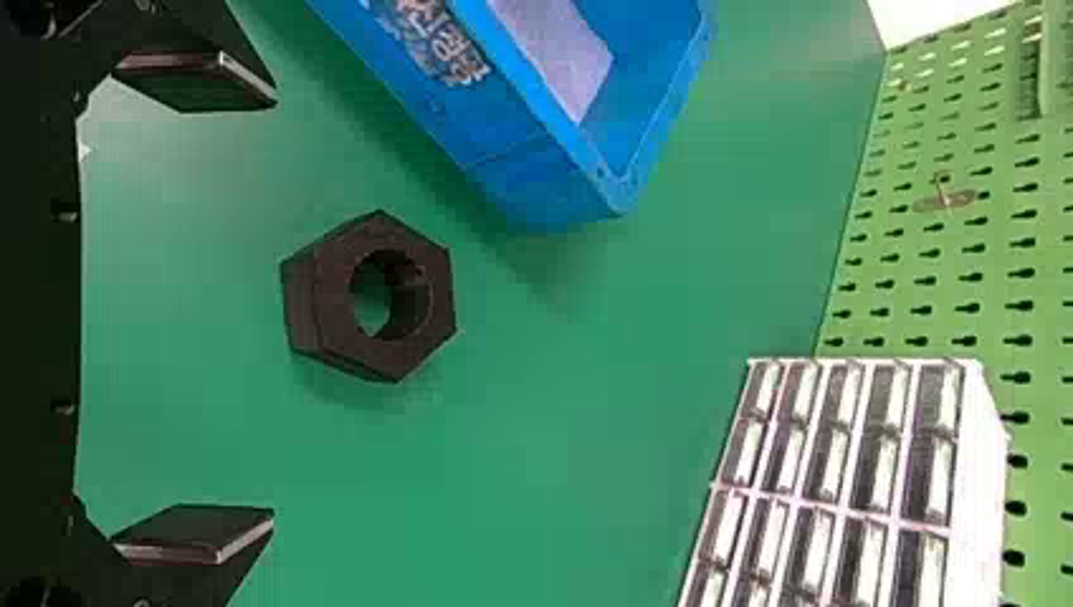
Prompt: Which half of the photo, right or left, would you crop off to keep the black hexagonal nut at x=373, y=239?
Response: right

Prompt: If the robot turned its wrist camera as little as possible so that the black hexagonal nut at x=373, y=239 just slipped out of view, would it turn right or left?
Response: right

